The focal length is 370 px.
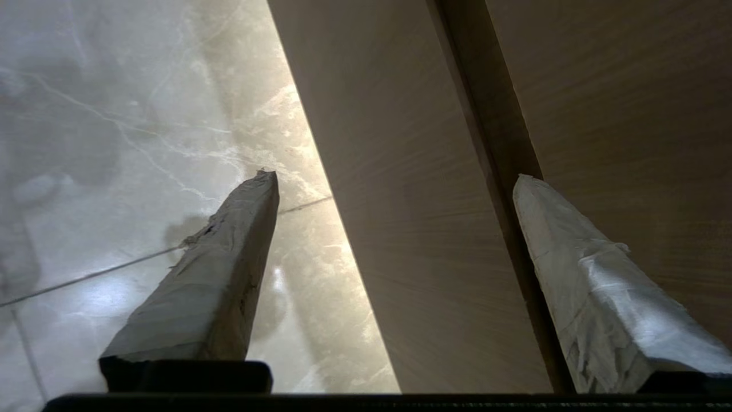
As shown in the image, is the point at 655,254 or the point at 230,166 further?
the point at 230,166

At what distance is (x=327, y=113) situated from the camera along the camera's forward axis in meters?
0.33

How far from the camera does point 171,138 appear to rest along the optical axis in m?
0.55

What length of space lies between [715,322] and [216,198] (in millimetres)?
562

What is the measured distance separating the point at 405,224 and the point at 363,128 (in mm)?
76

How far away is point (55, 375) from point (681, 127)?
66.2 centimetres

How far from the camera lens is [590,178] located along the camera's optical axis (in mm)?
125

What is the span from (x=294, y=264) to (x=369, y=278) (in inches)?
9.60

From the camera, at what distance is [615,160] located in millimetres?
114

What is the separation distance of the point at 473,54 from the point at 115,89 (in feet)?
1.84

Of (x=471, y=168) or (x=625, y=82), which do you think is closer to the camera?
(x=625, y=82)

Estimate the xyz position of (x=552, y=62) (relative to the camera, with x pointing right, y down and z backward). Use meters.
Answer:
(0.062, -0.048, -0.122)

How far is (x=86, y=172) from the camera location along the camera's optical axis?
508 millimetres

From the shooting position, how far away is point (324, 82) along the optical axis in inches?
12.44

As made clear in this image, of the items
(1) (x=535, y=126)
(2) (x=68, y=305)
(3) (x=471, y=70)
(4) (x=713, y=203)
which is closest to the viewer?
(4) (x=713, y=203)

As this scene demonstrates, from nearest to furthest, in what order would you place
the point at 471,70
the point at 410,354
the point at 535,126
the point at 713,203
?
the point at 713,203
the point at 535,126
the point at 471,70
the point at 410,354

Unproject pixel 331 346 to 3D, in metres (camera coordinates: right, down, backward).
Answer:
(-0.058, 0.224, -0.589)

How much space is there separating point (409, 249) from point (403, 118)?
97mm

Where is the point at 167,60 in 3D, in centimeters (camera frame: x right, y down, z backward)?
(-30.1, -21.8, -55.5)

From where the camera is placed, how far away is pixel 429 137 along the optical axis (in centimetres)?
20.0

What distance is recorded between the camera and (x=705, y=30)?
3.34 inches

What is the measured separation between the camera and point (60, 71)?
1.675 ft

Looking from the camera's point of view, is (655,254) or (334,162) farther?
(334,162)
